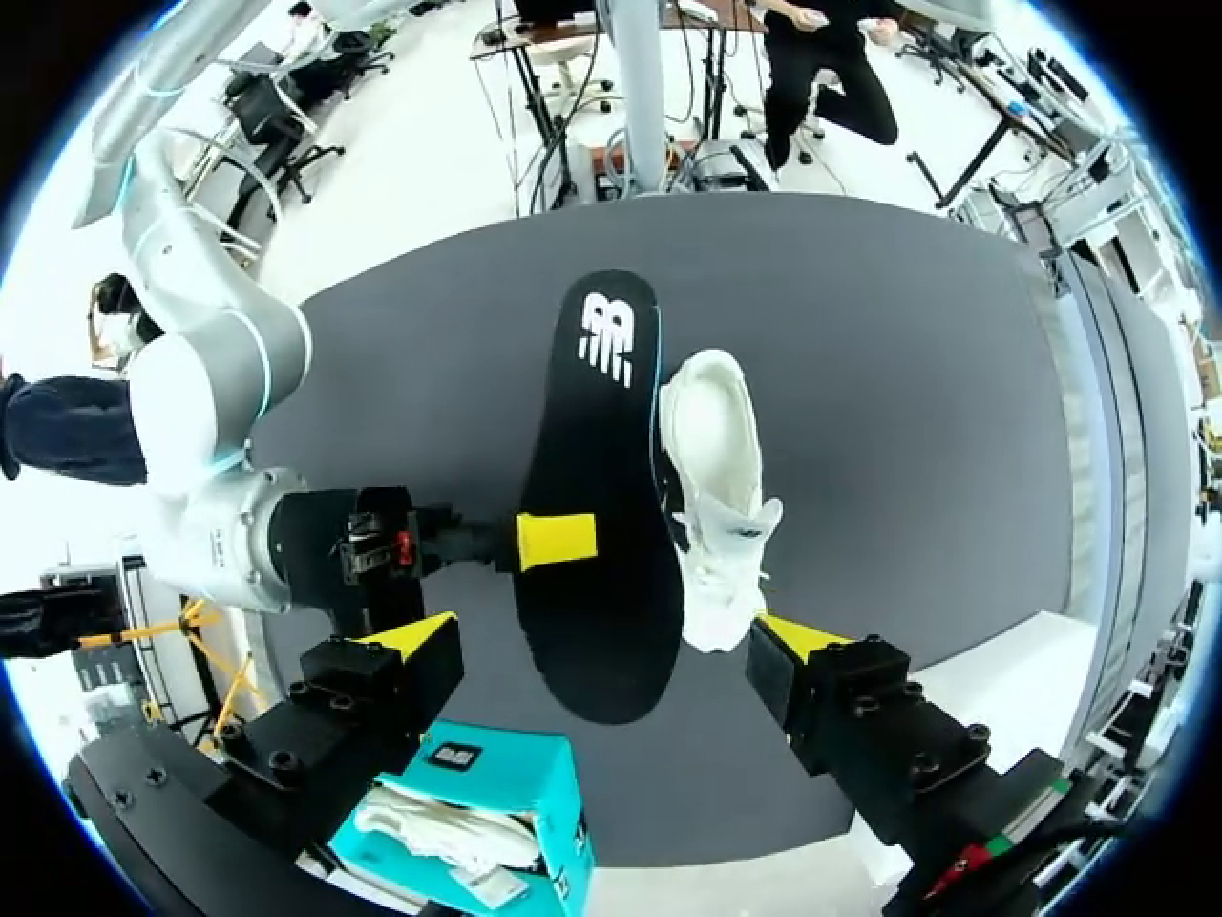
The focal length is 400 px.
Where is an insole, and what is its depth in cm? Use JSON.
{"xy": [600, 619], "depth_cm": 19.8}
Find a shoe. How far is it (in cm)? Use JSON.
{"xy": [711, 440], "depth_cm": 36.1}
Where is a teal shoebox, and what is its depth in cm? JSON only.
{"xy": [503, 772], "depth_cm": 33.7}
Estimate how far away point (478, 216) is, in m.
1.385
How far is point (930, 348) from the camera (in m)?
0.395
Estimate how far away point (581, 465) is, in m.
0.204
